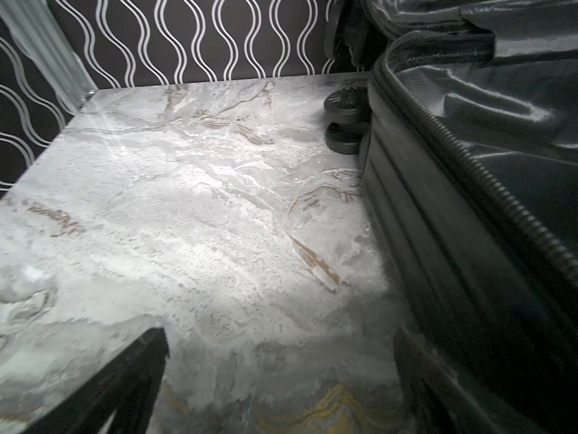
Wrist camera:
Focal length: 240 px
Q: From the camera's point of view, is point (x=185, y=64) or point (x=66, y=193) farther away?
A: Farther: point (x=185, y=64)
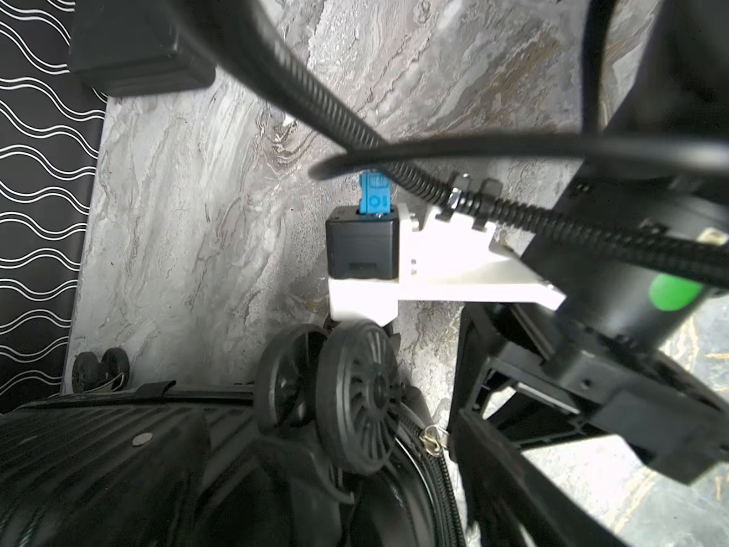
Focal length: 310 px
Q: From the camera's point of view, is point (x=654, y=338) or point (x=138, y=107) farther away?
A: Farther: point (x=138, y=107)
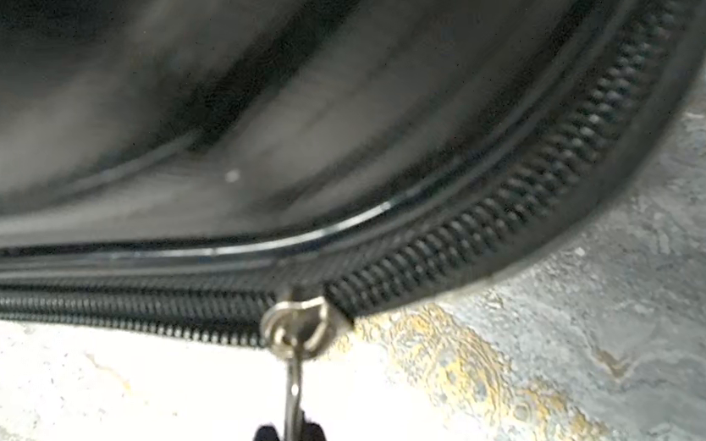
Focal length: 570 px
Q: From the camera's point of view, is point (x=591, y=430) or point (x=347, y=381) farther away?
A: Farther: point (x=347, y=381)
